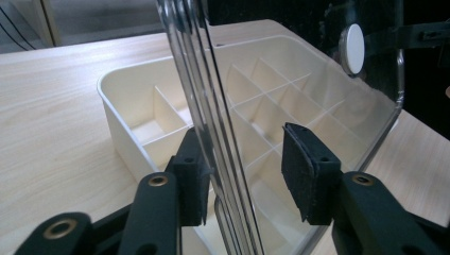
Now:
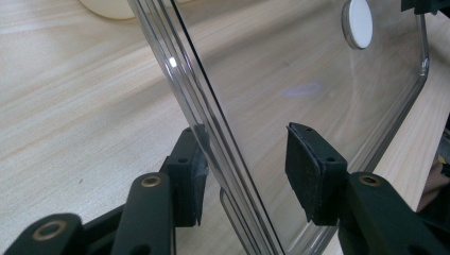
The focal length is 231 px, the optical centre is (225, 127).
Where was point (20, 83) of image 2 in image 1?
out of view
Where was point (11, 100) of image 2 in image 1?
out of view
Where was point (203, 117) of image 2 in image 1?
moved
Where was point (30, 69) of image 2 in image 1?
out of view
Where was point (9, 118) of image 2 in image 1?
out of view
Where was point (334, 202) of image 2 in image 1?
on the gripper
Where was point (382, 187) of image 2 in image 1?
on the gripper
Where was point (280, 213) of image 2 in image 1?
out of view
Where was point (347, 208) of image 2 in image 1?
on the gripper
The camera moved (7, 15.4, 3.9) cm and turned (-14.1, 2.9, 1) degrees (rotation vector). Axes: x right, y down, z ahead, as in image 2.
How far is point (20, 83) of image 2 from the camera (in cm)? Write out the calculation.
Same point in image 1: out of view, so can't triangulate
Depth: about 13.0 cm
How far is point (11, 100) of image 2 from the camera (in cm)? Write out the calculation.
Same point in image 1: out of view, so can't triangulate
Depth: about 12.4 cm
